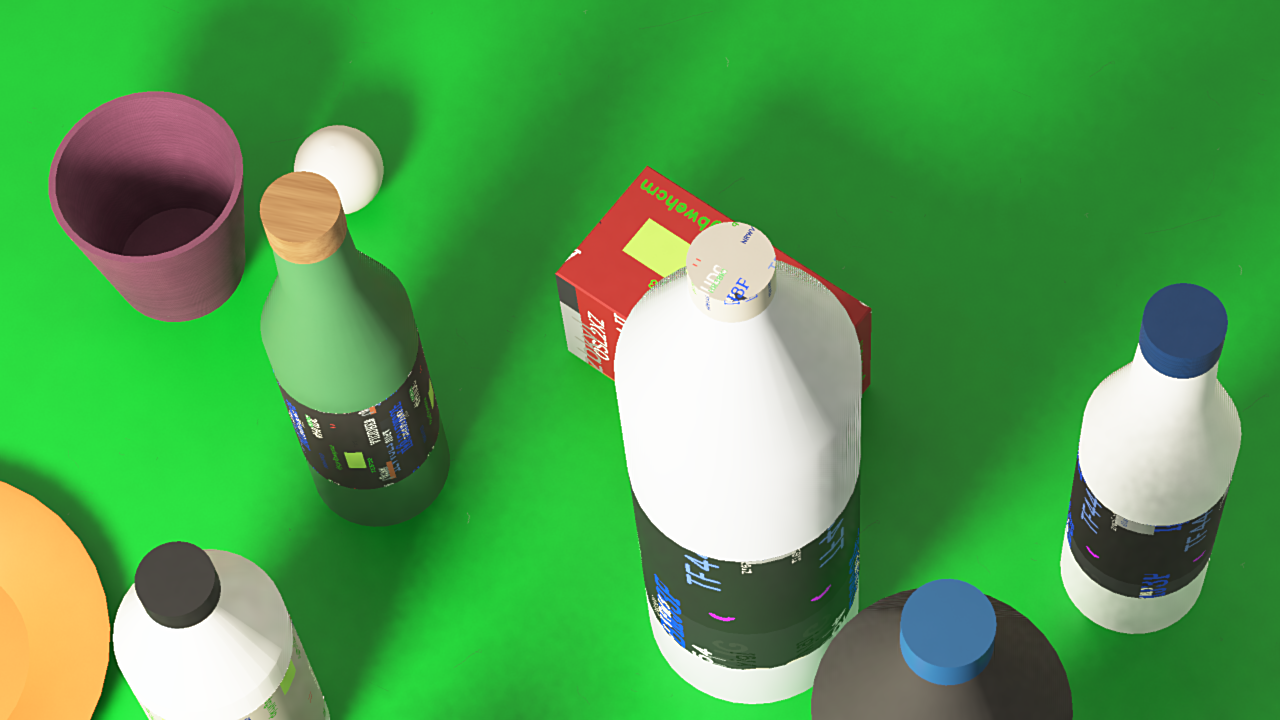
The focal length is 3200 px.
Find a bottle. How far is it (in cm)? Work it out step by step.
Pixel: (1153, 470)
Endpoints: (1079, 444), (1233, 471)
Apparent size = sqrt((1233 - 1079)^2 + (471 - 444)^2) = 156 px
Actual size ≈ 5.8 cm
Distance = focal length * actual size / apparent size = 3200 * 5.8 / 156 = 119.0 cm
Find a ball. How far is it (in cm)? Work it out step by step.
Pixel: (344, 163)
Endpoints: (309, 136), (377, 192)
Apparent size = sqrt((377 - 309)^2 + (192 - 136)^2) = 88 px
Actual size ≈ 3.9 cm
Distance = focal length * actual size / apparent size = 3200 * 3.9 / 88 = 141.8 cm
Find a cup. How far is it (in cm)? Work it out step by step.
Pixel: (155, 202)
Endpoints: (88, 113), (239, 281)
Apparent size = sqrt((239 - 88)^2 + (281 - 113)^2) = 226 px
Actual size ≈ 10.0 cm
Distance = focal length * actual size / apparent size = 3200 * 10.0 / 226 = 141.6 cm
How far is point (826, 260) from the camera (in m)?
1.42
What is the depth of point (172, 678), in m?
1.21
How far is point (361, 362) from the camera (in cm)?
124.4
